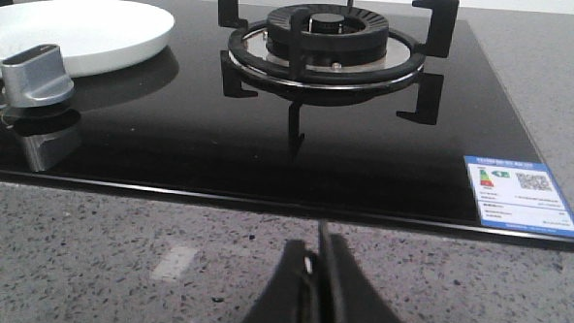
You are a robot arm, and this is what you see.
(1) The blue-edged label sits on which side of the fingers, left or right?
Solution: right
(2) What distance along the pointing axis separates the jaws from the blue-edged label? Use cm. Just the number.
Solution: 12.6
